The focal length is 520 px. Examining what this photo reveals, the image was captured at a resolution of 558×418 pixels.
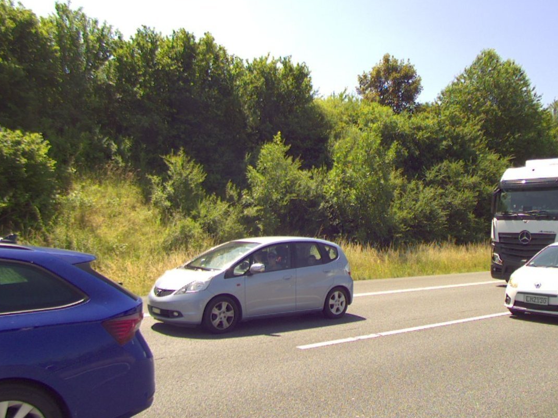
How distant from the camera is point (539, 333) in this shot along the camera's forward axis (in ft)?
26.0

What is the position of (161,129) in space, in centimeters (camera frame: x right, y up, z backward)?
(-556, 361, -2498)

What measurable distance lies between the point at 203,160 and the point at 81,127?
19.2 ft

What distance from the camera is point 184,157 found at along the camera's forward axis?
25.1 meters

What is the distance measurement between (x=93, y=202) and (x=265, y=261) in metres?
11.1

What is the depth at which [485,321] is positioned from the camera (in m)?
9.11

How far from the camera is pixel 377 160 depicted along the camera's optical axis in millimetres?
29734

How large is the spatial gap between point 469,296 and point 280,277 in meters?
6.31

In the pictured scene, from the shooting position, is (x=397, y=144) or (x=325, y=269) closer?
(x=325, y=269)

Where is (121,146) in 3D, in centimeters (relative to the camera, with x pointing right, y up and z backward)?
(-686, 260, -2301)

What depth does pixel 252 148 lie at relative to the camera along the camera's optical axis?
95.0ft

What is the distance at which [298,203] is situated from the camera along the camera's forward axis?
24913 millimetres

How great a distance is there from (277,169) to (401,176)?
722 cm

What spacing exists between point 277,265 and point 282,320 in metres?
0.96

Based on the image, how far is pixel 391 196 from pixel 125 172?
525 inches

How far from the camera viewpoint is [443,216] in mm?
27684

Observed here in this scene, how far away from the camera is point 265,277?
8.55 metres

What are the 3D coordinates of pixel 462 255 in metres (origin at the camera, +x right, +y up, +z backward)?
(8.21, -2.02, -22.82)

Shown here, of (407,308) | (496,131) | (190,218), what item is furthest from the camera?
(496,131)

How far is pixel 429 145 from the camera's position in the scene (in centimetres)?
3252

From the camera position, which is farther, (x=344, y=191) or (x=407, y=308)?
(x=344, y=191)

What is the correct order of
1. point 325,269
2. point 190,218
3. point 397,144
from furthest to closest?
point 397,144
point 190,218
point 325,269

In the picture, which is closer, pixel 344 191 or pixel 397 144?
pixel 344 191
